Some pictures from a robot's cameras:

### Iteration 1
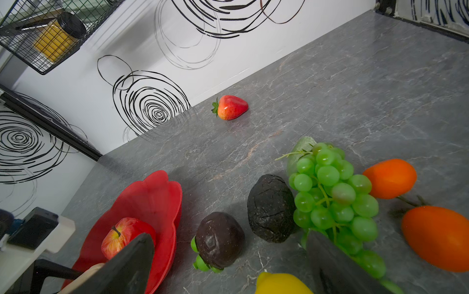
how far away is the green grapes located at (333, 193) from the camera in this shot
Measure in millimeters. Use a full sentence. Measured from the camera, the green grapes located at (333, 193) are 154 millimeters away.

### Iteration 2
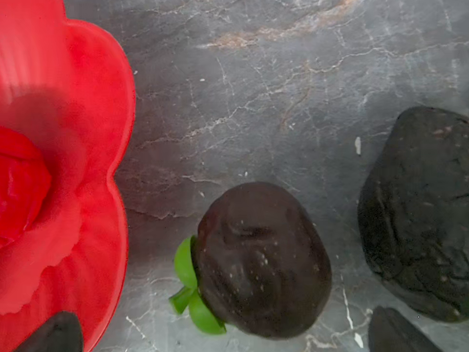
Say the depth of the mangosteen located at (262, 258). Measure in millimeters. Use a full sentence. The mangosteen located at (262, 258) appears at a camera distance of 124 millimeters.
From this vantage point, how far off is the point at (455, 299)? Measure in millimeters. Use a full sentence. The picture puts the point at (455, 299) at a depth of 122 millimeters.
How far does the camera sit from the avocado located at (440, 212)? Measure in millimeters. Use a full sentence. The avocado located at (440, 212) is at a depth of 118 millimeters.

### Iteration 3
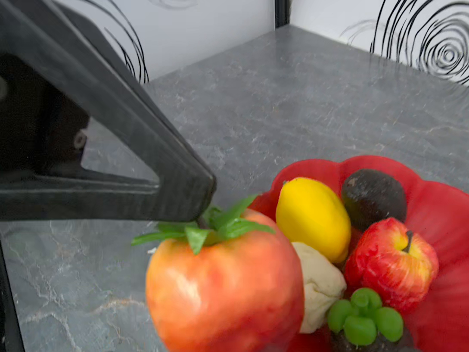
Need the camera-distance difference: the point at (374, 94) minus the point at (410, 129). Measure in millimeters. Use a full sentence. Behind the point at (410, 129), at a greater camera distance, sits the point at (374, 94), by 76 millimeters.
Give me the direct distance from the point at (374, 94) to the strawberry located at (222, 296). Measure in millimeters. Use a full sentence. The segment joining the point at (374, 94) and the strawberry located at (222, 296) has a length of 517 millimeters.

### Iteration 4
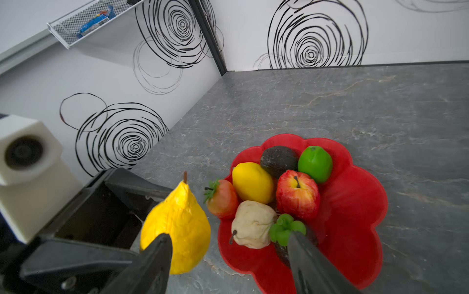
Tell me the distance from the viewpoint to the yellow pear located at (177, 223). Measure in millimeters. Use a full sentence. From the viewpoint of this photo, the yellow pear located at (177, 223) is 118 millimeters away.
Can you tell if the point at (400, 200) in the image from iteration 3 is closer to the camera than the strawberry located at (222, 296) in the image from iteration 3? no
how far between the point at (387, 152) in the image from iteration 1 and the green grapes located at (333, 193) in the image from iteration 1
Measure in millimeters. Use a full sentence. The Euclidean distance from the point at (387, 152) in the image from iteration 1 to the green grapes located at (333, 193) in the image from iteration 1 measures 115 millimeters.
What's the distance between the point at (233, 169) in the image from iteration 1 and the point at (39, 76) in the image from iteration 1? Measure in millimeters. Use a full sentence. From the point at (233, 169) in the image from iteration 1 to the point at (39, 76) in the image from iteration 1 it is 813 millimeters.
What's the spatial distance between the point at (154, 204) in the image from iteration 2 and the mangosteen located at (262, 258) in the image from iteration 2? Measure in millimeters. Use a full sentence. Going straight from the point at (154, 204) in the image from iteration 2 to the mangosteen located at (262, 258) in the image from iteration 2 covers 93 millimeters.
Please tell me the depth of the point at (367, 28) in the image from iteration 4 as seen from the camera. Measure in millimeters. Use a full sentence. Seen from the camera, the point at (367, 28) in the image from iteration 4 lies at a depth of 432 millimeters.
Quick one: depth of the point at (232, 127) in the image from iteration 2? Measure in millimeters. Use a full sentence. The range from the camera to the point at (232, 127) in the image from iteration 2 is 193 millimeters.
